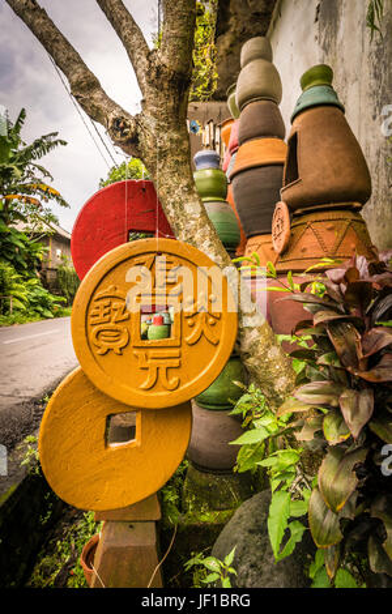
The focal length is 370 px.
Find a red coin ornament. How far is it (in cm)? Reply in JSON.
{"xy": [115, 221], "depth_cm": 124.4}
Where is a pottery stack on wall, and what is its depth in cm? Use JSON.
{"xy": [259, 146], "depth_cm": 184.6}
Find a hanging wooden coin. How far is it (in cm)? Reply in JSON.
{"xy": [152, 294], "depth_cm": 99.9}
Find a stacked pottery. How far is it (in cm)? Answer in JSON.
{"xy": [318, 190], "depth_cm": 146.5}
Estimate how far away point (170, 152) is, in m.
1.176
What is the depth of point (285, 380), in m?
1.136
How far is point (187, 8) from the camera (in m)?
1.140
